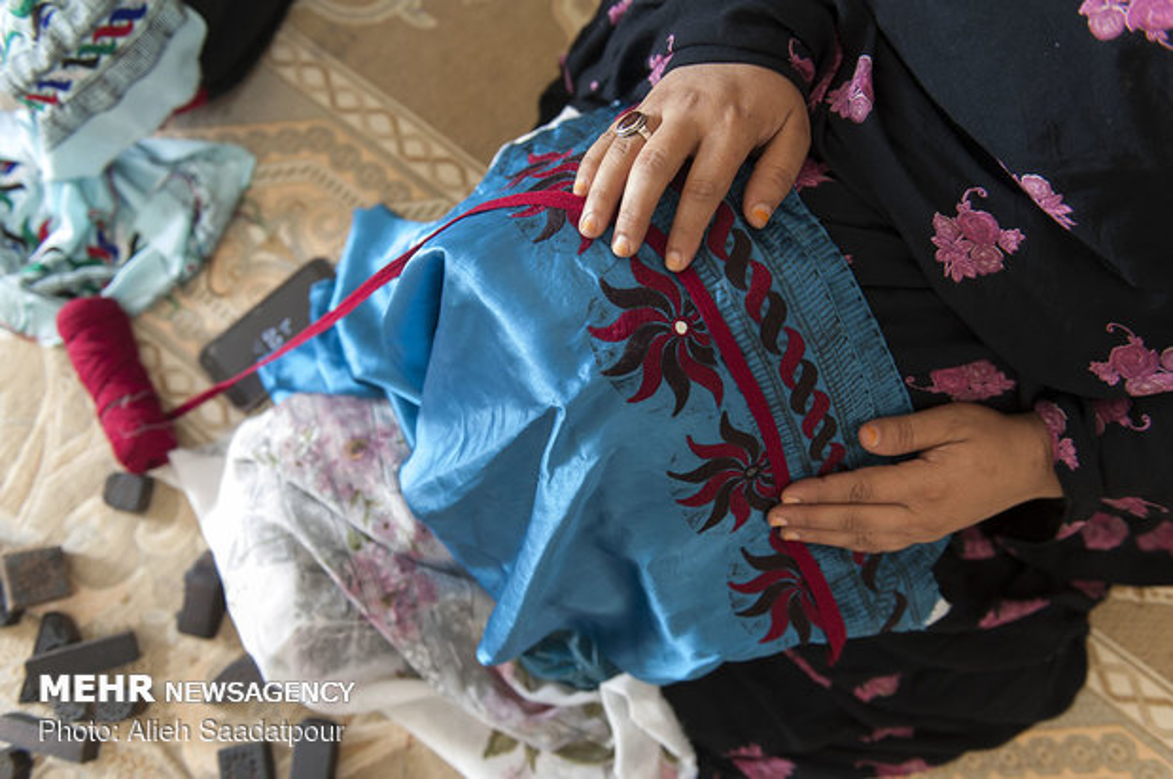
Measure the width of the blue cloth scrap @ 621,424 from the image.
About 39.2 centimeters.

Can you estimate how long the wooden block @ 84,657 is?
About 8.6 centimeters.

